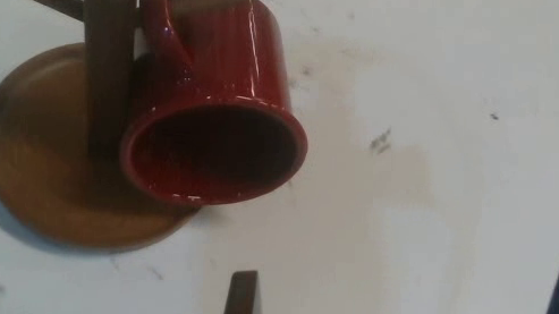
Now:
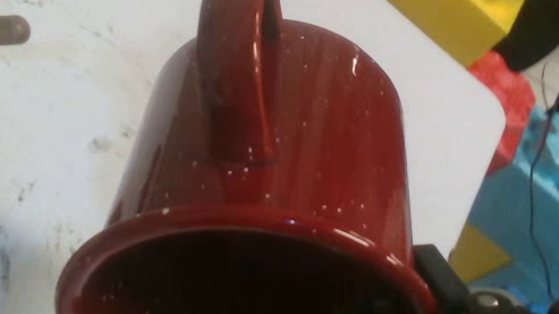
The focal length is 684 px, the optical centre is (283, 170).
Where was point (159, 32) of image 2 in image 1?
out of view
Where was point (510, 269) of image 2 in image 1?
out of view
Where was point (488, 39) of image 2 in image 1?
out of view
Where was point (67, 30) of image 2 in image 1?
out of view
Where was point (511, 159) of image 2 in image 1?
out of view
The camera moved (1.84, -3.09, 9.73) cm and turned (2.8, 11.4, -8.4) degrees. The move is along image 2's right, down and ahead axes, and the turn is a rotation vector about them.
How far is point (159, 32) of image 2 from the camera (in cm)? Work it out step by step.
Match in image 1: out of view, so can't triangulate
Depth by eye ≈ 46.6 cm
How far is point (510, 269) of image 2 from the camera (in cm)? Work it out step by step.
Match in image 1: out of view, so can't triangulate
Depth by eye ≈ 110.9 cm
